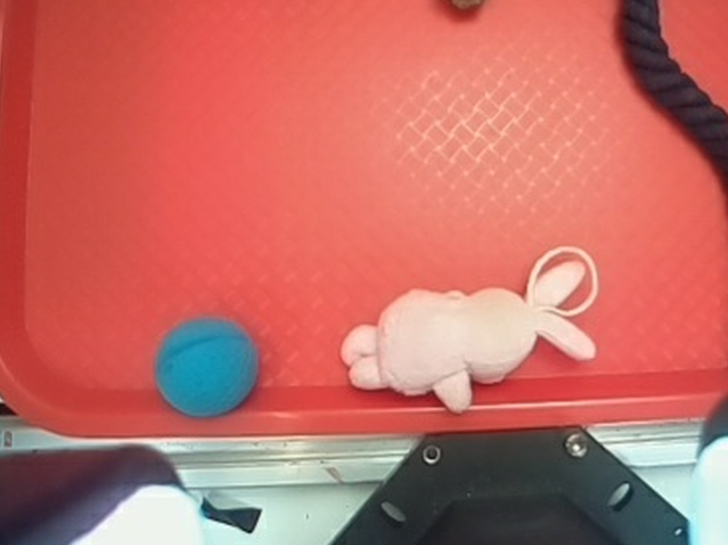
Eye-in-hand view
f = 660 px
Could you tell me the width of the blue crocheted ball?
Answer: 3.9 cm
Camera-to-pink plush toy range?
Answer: 25.5 cm
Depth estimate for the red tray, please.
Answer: 28.5 cm
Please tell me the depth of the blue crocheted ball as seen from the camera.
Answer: 25.3 cm
